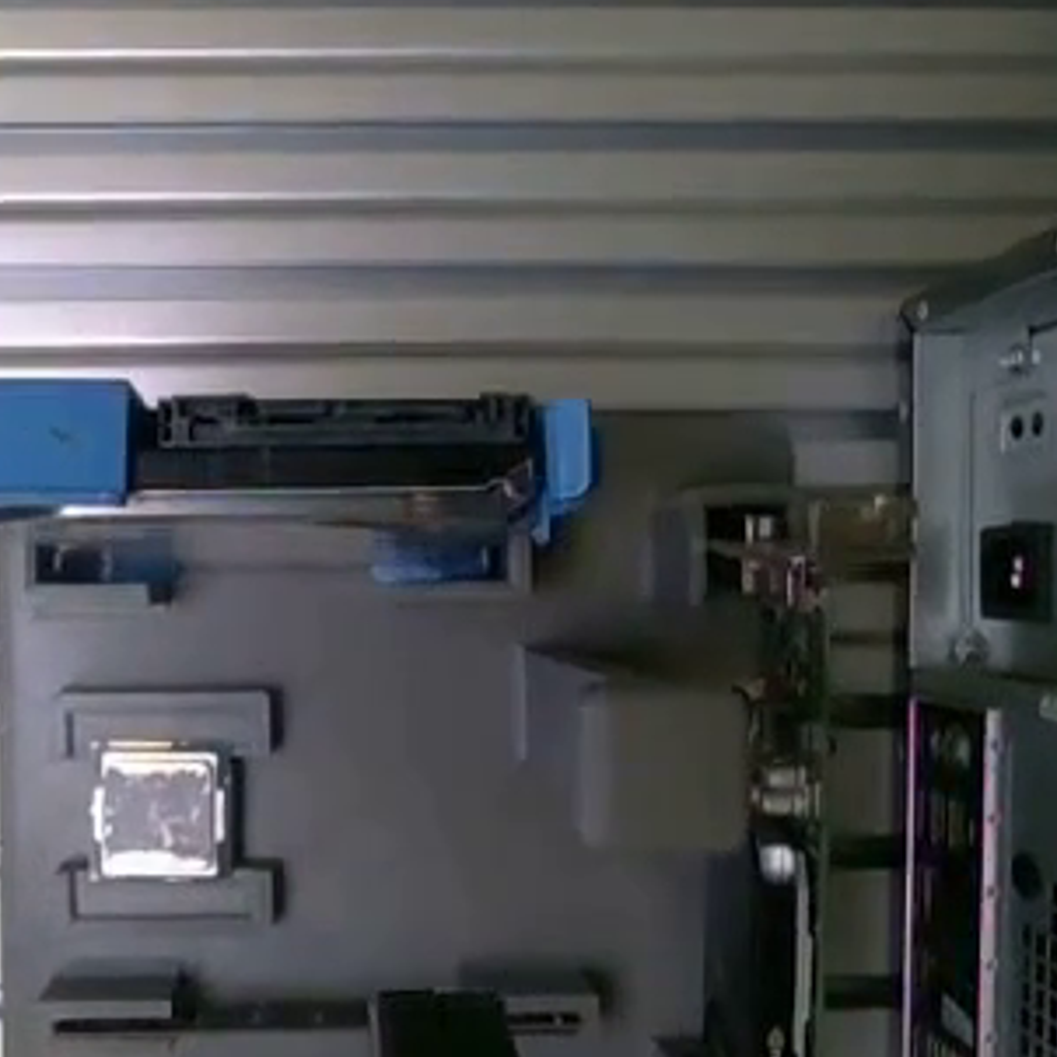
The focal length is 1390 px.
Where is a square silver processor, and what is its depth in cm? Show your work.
Location: (166, 796)
Edge pixels: (92, 813), (225, 813)
Apparent span = 225 - 92 = 133 px
Real span ≈ 3.5 cm
Depth = focal length · real span / apparent span = 1390 · 3.5 / 133 = 36.6 cm
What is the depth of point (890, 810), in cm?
38.3
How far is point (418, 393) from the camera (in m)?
0.379
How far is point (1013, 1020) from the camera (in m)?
0.317
